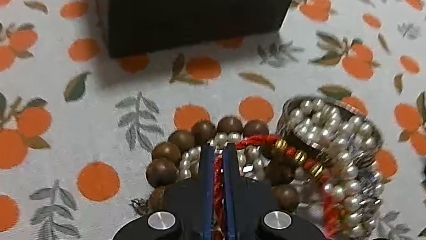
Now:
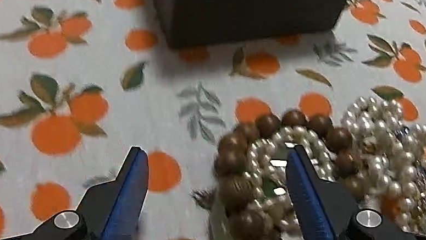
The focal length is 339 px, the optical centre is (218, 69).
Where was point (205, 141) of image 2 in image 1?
[143, 149]
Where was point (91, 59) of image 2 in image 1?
[36, 72]
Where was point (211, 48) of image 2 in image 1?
[152, 55]
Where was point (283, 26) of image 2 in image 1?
[224, 29]
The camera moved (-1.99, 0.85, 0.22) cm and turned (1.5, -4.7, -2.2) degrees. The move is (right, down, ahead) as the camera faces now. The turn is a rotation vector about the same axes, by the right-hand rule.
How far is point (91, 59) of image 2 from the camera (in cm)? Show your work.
Same point in image 1: (36, 72)
Lens distortion: too large to triangulate
Estimated depth ≈ 19.1 cm
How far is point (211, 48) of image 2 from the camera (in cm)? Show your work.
Same point in image 1: (152, 55)
Lens distortion: small
Without the rotation = (152, 55) rotated by (-1.5, 4.7, 2.2) degrees = (181, 62)
Shift in x = 181 - 211 = -30 px
Pixels from centre = 181 - 218 = -37 px
Depth = (focal length · move right - pixels from centre · move ahead) / shift = (339 · (-1.99) - (-37) · 0.22) / (-30) = (-674.61 - (-8.14)) / (-30) = -666.47 / (-30) = 22.2 cm
